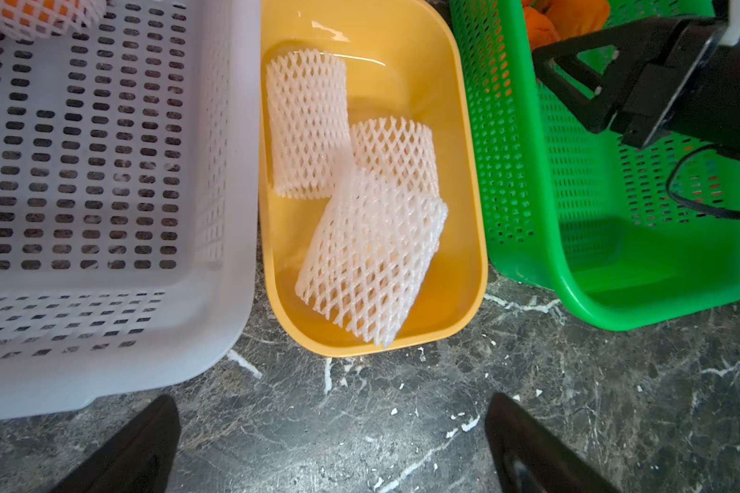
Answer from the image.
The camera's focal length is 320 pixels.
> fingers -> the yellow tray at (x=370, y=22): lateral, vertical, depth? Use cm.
3.4 right, 11.3 up, 24.3 forward
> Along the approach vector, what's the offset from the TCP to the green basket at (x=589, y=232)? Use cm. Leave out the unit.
25.7
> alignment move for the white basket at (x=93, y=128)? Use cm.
16.6 left, 4.7 up
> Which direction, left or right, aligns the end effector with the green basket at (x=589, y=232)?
right
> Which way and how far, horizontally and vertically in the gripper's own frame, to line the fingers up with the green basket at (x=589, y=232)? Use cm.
29.6 right, 7.6 down
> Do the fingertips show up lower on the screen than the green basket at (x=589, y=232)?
yes
